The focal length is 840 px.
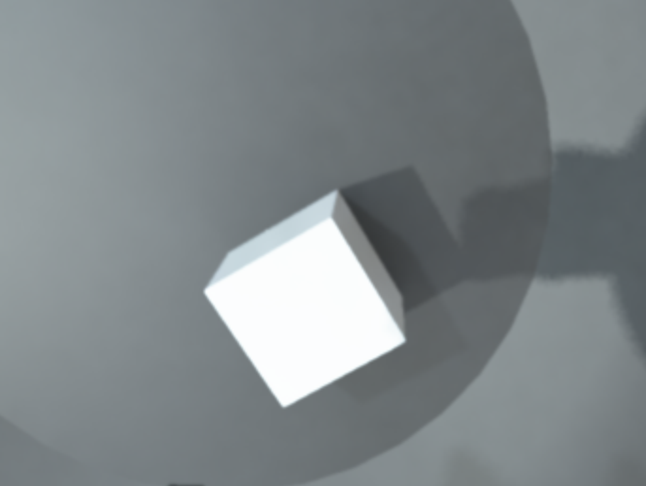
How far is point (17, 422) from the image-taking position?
8.31 inches

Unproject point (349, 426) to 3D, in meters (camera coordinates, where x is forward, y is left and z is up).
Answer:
(0.206, -0.006, -0.046)

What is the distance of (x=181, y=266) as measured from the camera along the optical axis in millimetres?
198

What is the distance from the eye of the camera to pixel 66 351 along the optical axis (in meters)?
0.205

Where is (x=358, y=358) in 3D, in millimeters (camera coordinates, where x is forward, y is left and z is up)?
(170, -7, -24)

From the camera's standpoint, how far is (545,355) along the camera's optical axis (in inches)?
7.68

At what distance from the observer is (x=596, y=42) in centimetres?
17.7

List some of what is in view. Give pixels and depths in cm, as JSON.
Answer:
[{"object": "plate", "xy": [204, 95], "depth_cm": 18.8}, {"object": "cube", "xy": [309, 300], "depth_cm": 16.8}]

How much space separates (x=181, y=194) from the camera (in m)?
0.194

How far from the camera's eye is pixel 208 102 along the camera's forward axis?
0.189m

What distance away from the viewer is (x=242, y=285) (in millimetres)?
168
